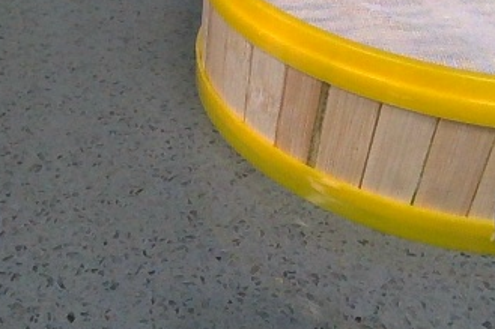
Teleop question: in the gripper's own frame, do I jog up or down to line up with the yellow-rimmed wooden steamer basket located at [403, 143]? down
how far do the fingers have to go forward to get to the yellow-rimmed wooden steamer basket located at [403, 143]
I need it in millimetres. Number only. 81
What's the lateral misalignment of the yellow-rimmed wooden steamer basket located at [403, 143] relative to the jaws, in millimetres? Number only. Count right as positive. 61
